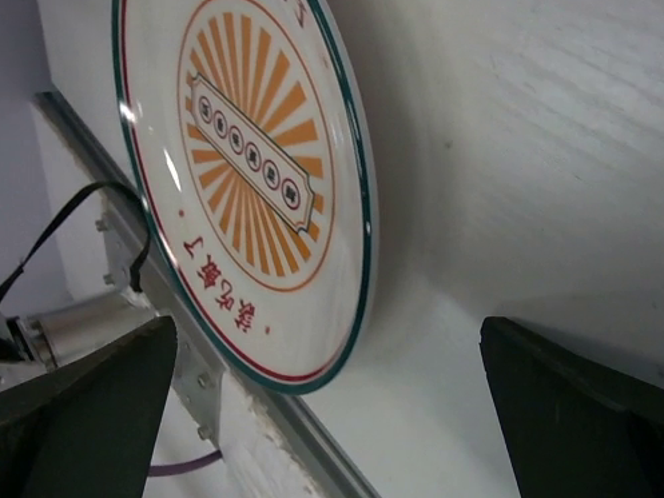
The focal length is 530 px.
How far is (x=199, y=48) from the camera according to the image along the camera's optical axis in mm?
227

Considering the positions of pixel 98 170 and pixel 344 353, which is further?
pixel 98 170

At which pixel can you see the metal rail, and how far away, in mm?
(305, 462), 277 mm

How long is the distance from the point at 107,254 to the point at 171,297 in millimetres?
125

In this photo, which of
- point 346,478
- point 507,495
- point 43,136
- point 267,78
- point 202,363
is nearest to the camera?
point 507,495

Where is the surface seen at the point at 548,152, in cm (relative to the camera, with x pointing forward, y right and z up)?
(12.0, 5.0, 2.2)

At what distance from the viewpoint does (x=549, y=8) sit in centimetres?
11.0

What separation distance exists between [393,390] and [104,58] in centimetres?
29.0

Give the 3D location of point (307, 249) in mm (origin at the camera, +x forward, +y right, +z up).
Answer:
(206, -9, 0)

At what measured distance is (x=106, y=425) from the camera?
0.104 meters

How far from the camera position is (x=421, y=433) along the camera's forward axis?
190mm

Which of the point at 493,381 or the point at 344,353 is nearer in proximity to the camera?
the point at 493,381

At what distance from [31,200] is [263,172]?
0.495 meters

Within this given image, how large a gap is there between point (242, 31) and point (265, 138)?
4.0cm

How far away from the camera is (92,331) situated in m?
0.353

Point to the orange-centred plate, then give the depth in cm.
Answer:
(243,167), 22.9 cm

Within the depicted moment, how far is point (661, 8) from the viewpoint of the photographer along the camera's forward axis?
0.095 m

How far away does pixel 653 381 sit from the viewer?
0.380 ft

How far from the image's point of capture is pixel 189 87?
9.75 inches
